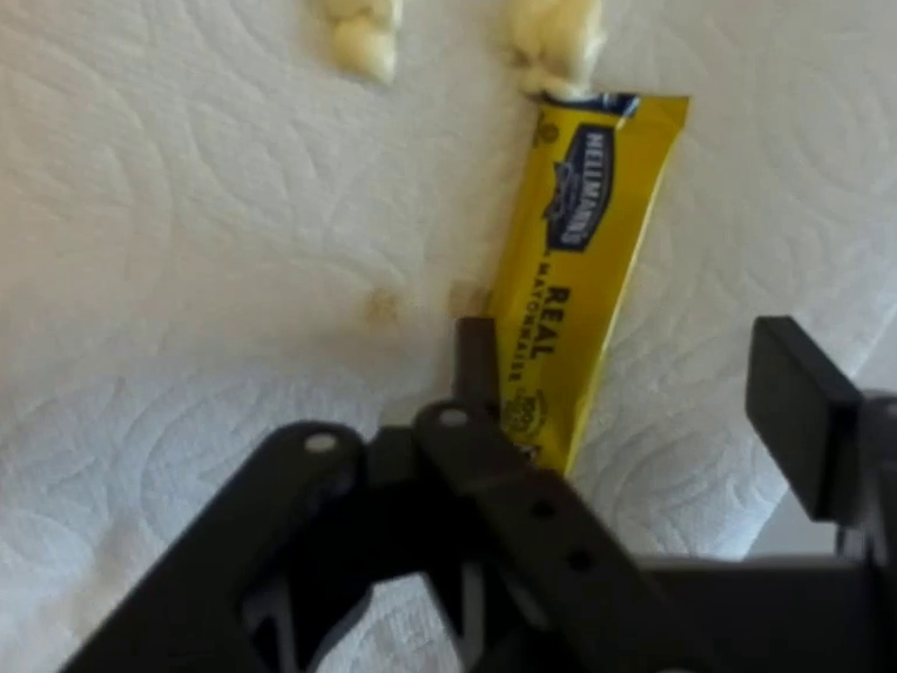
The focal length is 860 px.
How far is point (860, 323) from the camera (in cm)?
17.3
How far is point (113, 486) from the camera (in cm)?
16.6
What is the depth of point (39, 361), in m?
0.15
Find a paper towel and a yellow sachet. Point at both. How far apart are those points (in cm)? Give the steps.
Paper towel: at (188, 217), depth ≈ 14.4 cm
Yellow sachet: at (582, 281), depth ≈ 15.3 cm
Offset in the image plane ≈ 6.8 cm
Depth offset = 15.3 - 14.4 = 0.9 cm
Distance = √(offset in the image plane² + depth offset²) = √(6.8² + 0.9²) = 6.9 cm
